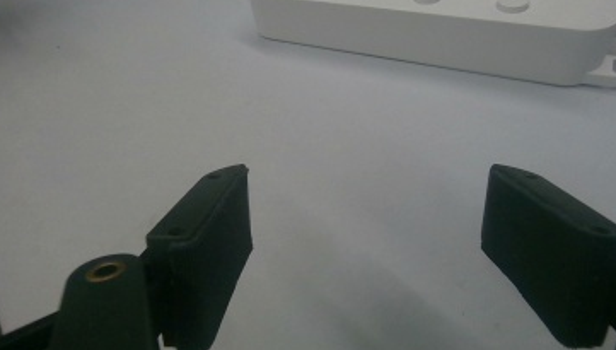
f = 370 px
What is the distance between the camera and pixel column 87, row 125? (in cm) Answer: 22.0 centimetres
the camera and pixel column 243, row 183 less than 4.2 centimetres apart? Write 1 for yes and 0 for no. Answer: 0
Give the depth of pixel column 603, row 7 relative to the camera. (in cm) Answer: 15.7 centimetres
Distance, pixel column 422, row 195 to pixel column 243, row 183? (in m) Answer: 0.088 metres
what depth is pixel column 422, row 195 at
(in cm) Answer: 15.3 centimetres
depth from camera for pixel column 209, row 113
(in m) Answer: 0.208 metres
